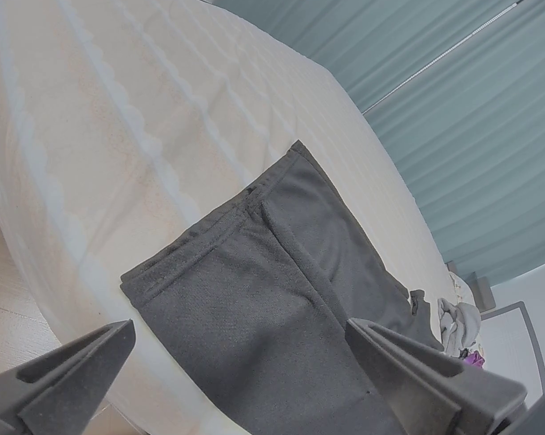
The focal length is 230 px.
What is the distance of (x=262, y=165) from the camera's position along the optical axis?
242 mm

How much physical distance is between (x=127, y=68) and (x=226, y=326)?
0.23 meters

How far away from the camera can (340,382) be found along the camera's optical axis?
17.2 cm

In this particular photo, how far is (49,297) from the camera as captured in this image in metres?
0.09

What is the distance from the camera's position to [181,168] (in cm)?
16.3

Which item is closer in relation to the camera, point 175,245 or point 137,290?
point 137,290

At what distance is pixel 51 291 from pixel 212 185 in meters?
0.14

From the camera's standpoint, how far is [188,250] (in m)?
0.14

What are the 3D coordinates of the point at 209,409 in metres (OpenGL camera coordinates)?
(-0.033, -0.112, -0.106)

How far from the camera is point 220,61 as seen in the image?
286 mm

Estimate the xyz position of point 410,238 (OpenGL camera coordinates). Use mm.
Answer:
(424, -64, -657)

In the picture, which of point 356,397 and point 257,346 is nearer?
point 257,346

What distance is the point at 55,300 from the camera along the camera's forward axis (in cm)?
9.4

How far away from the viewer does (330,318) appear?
19.8 centimetres

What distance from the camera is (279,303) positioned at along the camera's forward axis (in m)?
0.17

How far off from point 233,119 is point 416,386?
0.855ft

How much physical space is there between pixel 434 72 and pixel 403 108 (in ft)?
1.05

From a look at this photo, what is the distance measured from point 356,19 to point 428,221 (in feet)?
4.86

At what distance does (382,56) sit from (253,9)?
108.1 centimetres

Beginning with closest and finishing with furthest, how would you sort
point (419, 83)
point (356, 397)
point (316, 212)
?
point (356, 397)
point (316, 212)
point (419, 83)

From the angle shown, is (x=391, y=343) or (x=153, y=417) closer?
(x=391, y=343)

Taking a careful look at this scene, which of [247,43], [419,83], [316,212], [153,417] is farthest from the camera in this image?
[419,83]

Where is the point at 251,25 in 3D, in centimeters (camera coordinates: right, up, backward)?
(-4.5, 55.4, -54.0)
